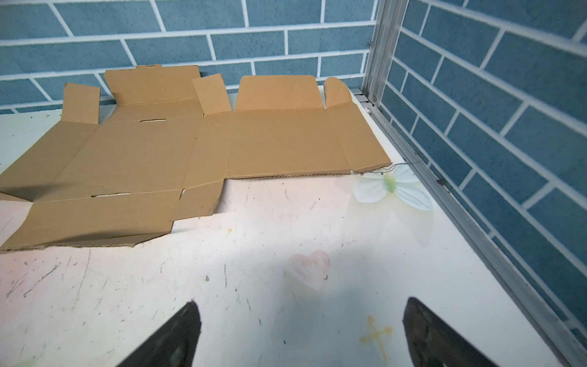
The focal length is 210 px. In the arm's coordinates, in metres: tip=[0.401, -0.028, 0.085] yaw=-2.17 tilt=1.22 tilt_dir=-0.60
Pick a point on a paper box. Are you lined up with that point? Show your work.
Paper box: pixel (190, 152)
Where the gripper would land if lowered straight down: (297, 343)
Offset right in the image ≈ -0.146 m
Offset up in the image ≈ 0.204 m
Image right, in the arm's axes = (cos(yaw), sin(yaw)) = (cos(-2.17), sin(-2.17)) = (-0.564, -0.826)
Image up, in the arm's axes = (-sin(yaw), cos(yaw)) = (0.826, -0.564)
Move = offset right × image right + offset up × image up = -0.146 × (-0.564, -0.826) + 0.204 × (0.826, -0.564) = (0.251, 0.006) m
New position = tip + move = (0.401, -0.028) + (0.251, 0.006) = (0.652, -0.022) m
Distance to move = √(0.251² + 0.006²) = 0.251 m
Lined up (within 0.02 m)? 0.251 ≥ 0.02, so no
